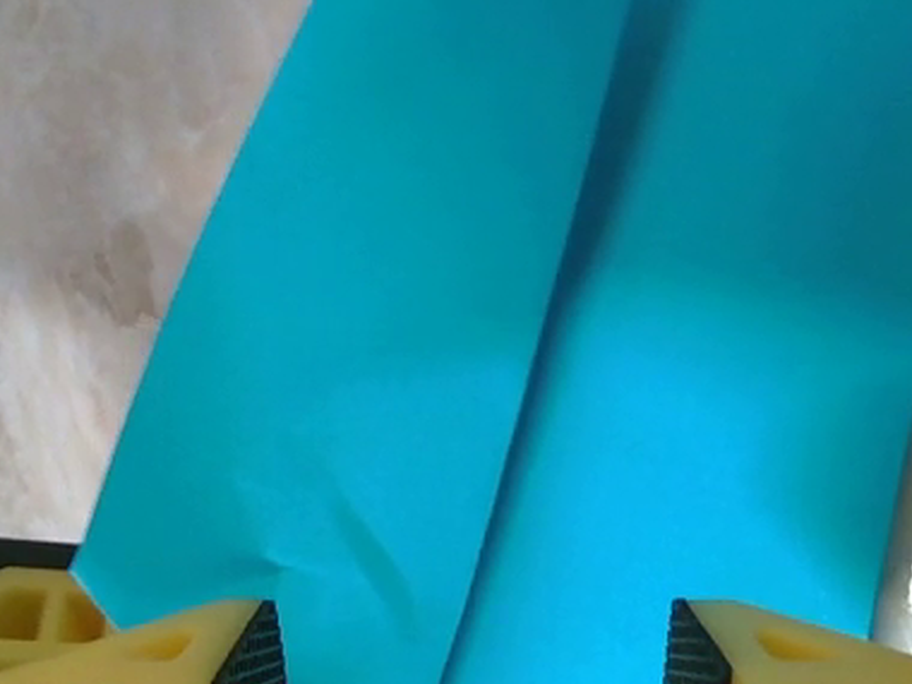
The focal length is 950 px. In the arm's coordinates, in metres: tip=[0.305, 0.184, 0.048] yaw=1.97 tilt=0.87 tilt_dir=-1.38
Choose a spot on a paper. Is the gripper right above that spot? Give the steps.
Paper: pixel (714, 445)
Where the gripper would land: (700, 517)
Gap right in the picture ≈ 0.001 m
Gap up in the picture ≈ 0.010 m
Picture right, in the arm's axes = (cos(yaw), sin(yaw)) = (cos(1.97), sin(1.97)) = (-0.389, 0.921)
Picture up, in the arm's axes = (-sin(yaw), cos(yaw)) = (-0.921, -0.389)
Move = gap right · picture right + gap up · picture up = 0.001 · (-0.389, 0.921) + 0.010 · (-0.921, -0.389) = (-0.010, -0.003) m
New position = tip + move = (0.305, 0.184) + (-0.010, -0.003) = (0.295, 0.181) m
Length of the move = √((-0.010)² + (-0.003)²) = 0.010 m
Lined up (within 0.02 m)? 0.010 < 0.02, so yes
